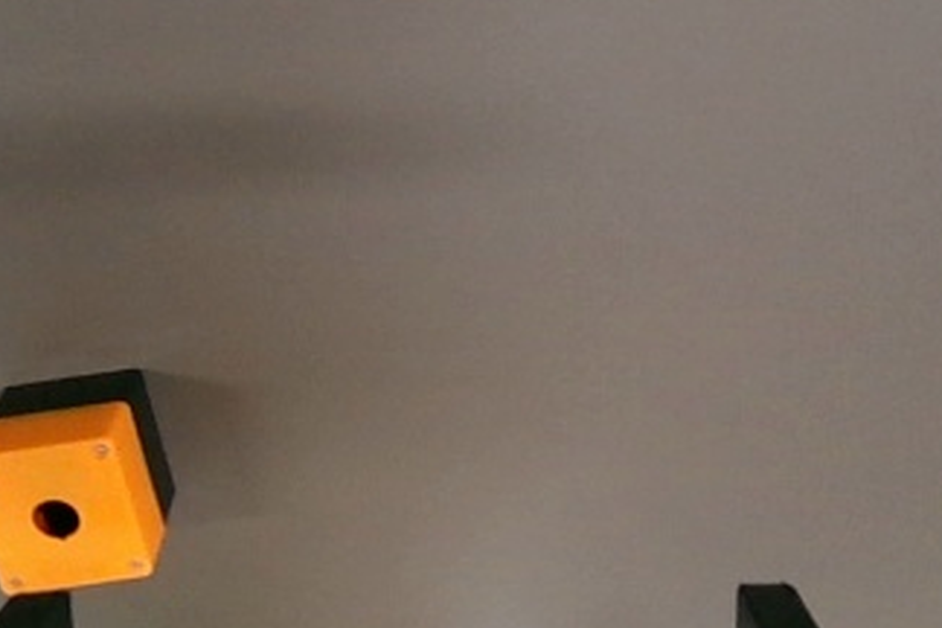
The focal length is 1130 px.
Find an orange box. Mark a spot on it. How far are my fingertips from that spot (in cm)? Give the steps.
Where the fingertips would meet: pixel (406, 603), depth ≈ 16.4 cm
Orange box: pixel (71, 507), depth ≈ 53.2 cm
Ahead = object depth − fingertip depth = 53.2 − 16.4 = 36.8 cm
Right of the fingertips ≈ -18.3 cm
Down from the fingertips ≈ 8.9 cm
Straight-line distance = √(ahead² + right² + down²) = √(36.8² + (-18.3)² + 8.9²) = 42.1 cm
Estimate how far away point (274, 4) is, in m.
0.496
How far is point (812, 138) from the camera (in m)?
0.532
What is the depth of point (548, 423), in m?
0.582
